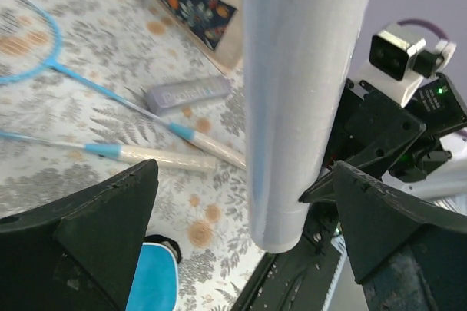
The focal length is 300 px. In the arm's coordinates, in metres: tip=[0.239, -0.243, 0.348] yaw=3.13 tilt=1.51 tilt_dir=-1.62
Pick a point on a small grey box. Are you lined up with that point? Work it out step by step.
Small grey box: at (188, 94)
Going straight down, the gripper lands at: (110, 275)
Error right in the image ≈ 0.047 m
Error up in the image ≈ 0.304 m
Image right, in the arm's axes = (cos(yaw), sin(yaw)) = (cos(3.13), sin(3.13)) = (-1.000, 0.012)
Image up, in the arm's axes = (-sin(yaw), cos(yaw)) = (-0.012, -1.000)
Move = error right × image right + error up × image up = 0.047 × (-1.000, 0.012) + 0.304 × (-0.012, -1.000) = (-0.051, -0.303) m
Goal = tip + move = (0.239, -0.243) + (-0.051, -0.303) = (0.188, -0.546) m
Length of the move = √((-0.051)² + (-0.303)²) = 0.307 m
Lined up (within 0.02 m)? 0.307 ≥ 0.02, so no
